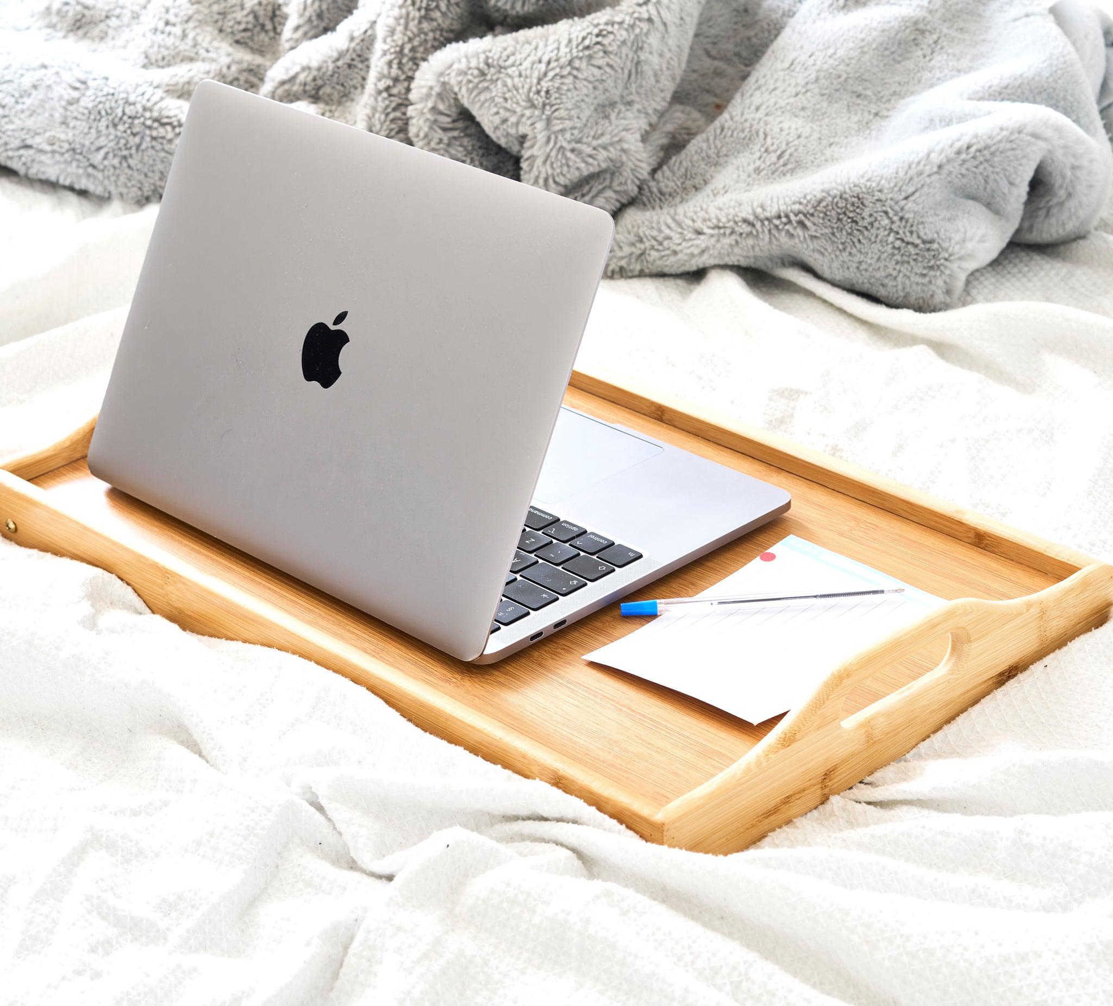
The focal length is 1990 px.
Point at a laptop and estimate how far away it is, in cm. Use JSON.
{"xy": [394, 387], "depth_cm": 89.2}
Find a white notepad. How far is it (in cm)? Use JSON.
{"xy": [768, 634], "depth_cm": 92.9}
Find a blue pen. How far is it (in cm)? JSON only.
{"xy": [736, 600], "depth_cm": 94.6}
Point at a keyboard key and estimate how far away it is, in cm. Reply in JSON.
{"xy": [553, 579], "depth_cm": 94.5}
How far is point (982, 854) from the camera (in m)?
0.840
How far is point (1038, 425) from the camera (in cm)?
123.5
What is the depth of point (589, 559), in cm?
96.3
